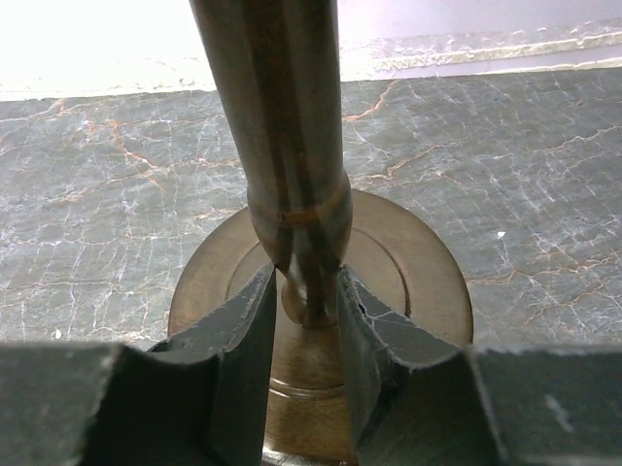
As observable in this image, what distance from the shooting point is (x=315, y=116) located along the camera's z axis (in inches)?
3.49

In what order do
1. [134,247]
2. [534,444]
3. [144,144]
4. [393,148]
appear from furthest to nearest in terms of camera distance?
[144,144] > [393,148] > [134,247] > [534,444]

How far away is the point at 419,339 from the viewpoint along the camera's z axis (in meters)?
0.078

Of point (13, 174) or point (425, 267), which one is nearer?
point (425, 267)

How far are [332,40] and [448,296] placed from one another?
14.3cm

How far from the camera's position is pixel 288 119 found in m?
0.086

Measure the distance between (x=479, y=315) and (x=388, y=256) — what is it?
5.9cm

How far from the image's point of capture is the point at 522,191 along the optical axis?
245 millimetres

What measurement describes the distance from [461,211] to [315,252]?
0.479 feet

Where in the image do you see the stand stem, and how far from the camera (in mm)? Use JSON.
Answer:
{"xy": [282, 147], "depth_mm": 93}

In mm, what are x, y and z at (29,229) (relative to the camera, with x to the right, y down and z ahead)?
(-198, -3, 265)

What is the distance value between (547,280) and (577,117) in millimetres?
145

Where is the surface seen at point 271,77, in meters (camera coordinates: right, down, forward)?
(-0.008, -0.032, 0.077)

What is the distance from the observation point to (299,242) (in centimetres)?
12.4

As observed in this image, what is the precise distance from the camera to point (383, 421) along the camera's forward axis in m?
0.063

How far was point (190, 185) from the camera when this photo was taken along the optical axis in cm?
27.4

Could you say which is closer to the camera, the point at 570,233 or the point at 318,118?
the point at 318,118

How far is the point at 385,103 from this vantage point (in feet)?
1.001
